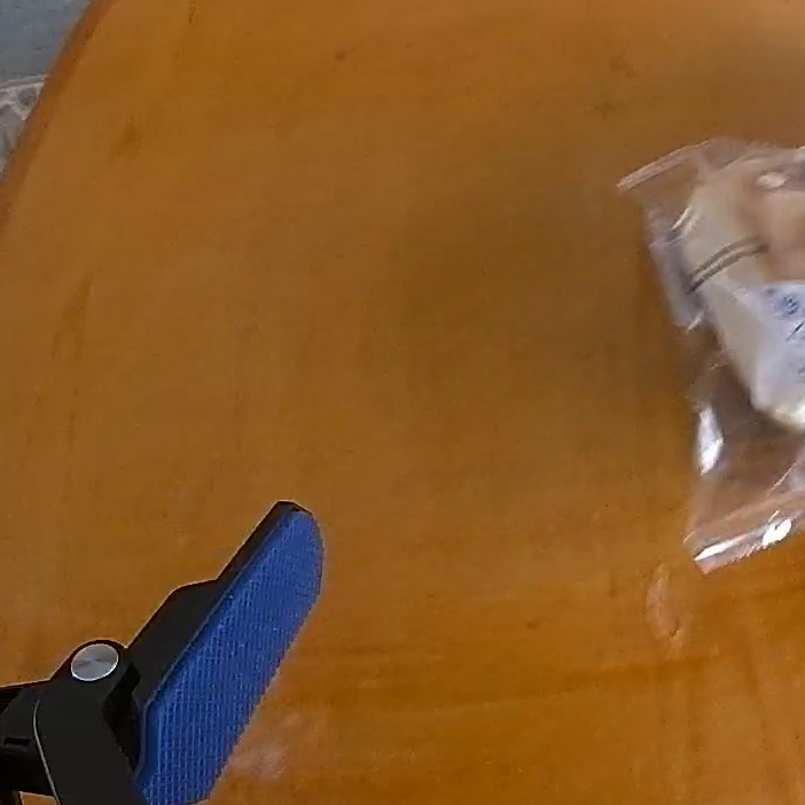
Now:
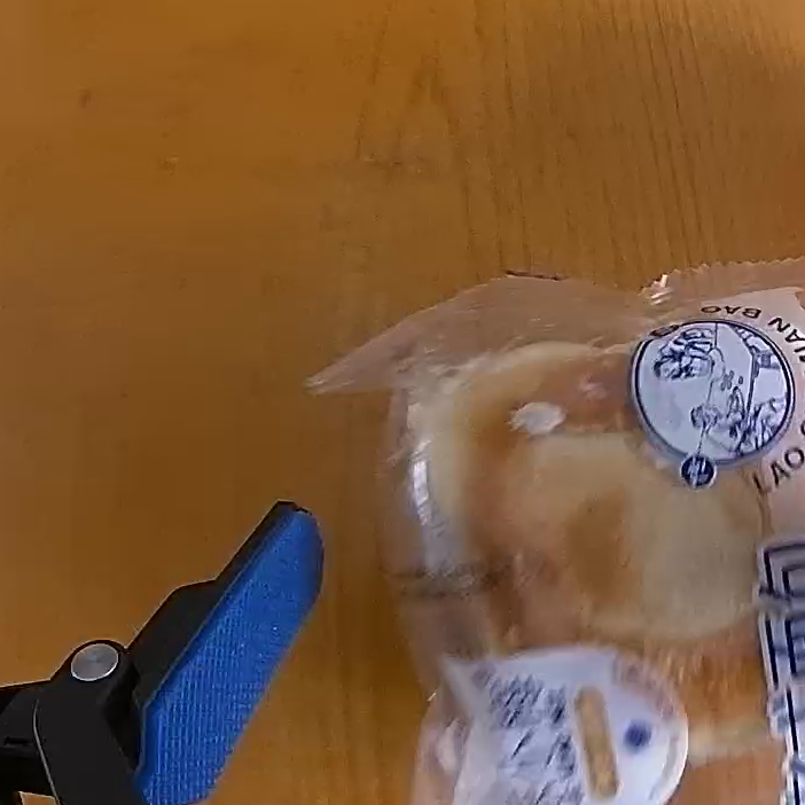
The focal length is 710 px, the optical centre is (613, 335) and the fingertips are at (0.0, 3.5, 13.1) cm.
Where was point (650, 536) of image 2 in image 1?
out of view
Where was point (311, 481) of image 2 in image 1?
[579, 280]
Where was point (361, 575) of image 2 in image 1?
[623, 337]
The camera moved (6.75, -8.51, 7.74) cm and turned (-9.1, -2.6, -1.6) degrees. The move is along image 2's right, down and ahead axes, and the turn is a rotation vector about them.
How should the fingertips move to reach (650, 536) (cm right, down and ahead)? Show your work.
In image 1: out of view, so can't triangulate
Depth by eye ≈ 9.8 cm
Right of the camera = (x - centre x) * depth / focal length = (650 - 613) * 9.8 / 710 = 0.5 cm
Down from the camera = (y - centre y) * depth / focal length = (536 - 335) * 9.8 / 710 = 2.8 cm
Offset = (right, down, depth) - fingertips = (0.5, 2.8, 9.8) - (0.0, 3.5, 13.1) = (0.5, -0.7, -3.3) cm
Is that point where the fingertips would close? maybe
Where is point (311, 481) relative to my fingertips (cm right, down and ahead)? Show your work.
In image 1: (579, 280)
Lens distortion: significant, but it mostly cancels in the depth
Without the rotation = (579, 280) rotated by (9.1, 2.6, 1.6) degrees = (614, 164)
Parallax in y = 164 - 481 = -317 px
Pixels from centre = 164 - 335 = -171 px
Depth = (focal length * move down - pixels from centre * move ahead) / parallax = (710 * (-8.51) - (-171) * 7.74) / (-317) = (-6042.1 - (-1323.54)) / (-317) = -4718.56 / (-317) = 14.9 cm
Right of the camera ≈ -6.9 cm
Down from the camera ≈ 3.3 cm
Offset = (right, down, depth) - fingertips = (-6.9, 3.3, 14.9) - (0.0, 3.5, 13.1) = (-6.9, -0.2, 1.8) cm
Is that point where the fingertips would close? no
